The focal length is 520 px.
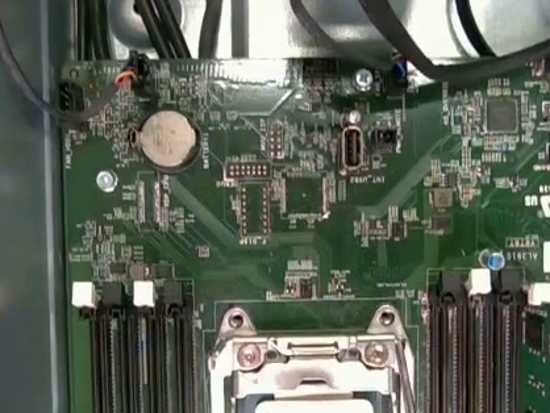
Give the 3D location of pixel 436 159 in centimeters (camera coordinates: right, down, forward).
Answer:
(6.0, -1.7, 19.5)

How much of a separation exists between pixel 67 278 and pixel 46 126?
0.06m

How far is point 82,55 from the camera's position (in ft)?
0.70

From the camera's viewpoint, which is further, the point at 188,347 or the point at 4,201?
the point at 188,347

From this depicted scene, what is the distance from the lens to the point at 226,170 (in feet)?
0.64

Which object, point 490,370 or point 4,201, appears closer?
point 4,201

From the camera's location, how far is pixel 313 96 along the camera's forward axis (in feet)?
0.65

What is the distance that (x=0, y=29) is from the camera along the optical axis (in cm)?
15.9

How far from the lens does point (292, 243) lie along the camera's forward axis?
194 millimetres

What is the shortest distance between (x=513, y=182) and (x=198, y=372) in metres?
0.14

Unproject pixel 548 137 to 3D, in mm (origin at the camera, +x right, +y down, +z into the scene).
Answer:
(103, -26, 194)

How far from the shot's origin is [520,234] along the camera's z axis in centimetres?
19.2

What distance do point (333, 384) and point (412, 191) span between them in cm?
7.7

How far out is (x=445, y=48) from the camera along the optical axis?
0.21 m

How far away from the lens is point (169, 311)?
18.3 cm

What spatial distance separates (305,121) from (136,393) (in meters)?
0.12

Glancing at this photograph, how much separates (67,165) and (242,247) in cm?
7.1

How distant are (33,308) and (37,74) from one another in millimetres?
80

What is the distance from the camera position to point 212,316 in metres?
0.19

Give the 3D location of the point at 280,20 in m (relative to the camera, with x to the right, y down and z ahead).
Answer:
(0.003, -0.073, 0.214)
